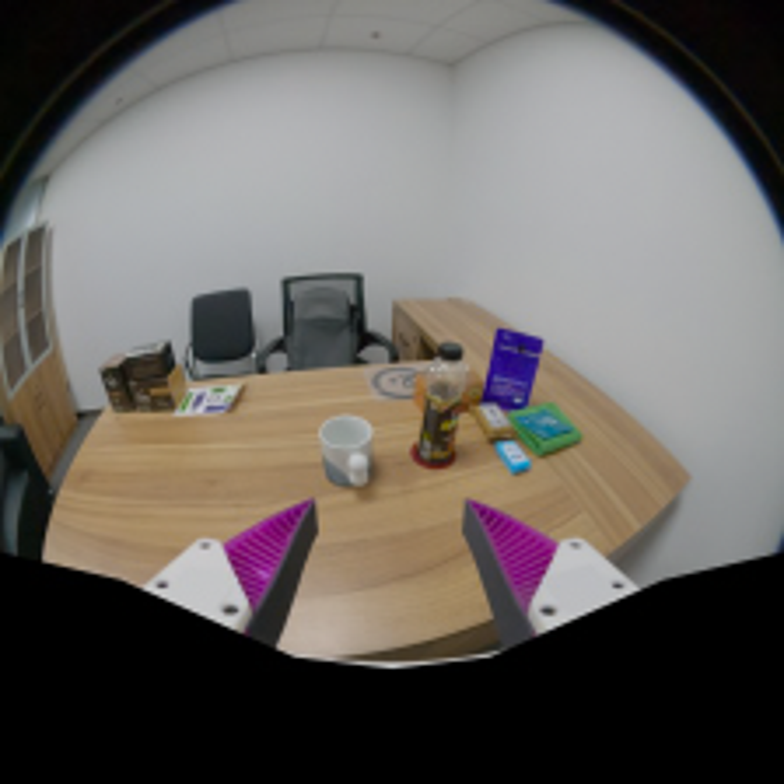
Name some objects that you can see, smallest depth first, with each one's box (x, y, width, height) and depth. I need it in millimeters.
plastic drink bottle: [416, 343, 53, 123], 483 mm
white mug: [318, 416, 56, 70], 557 mm
blue small packet: [494, 441, 38, 31], 576 mm
green packet: [508, 402, 73, 53], 592 mm
brown cardboard box: [130, 364, 56, 49], 605 mm
blue small packet: [518, 410, 56, 31], 641 mm
white green booklet: [175, 385, 67, 31], 698 mm
blue small packet: [483, 329, 59, 81], 699 mm
brown cardboard box: [413, 371, 70, 42], 718 mm
black office chair: [259, 273, 140, 98], 1383 mm
wooden cabinet: [392, 301, 46, 59], 1461 mm
black office chair: [186, 287, 73, 95], 1464 mm

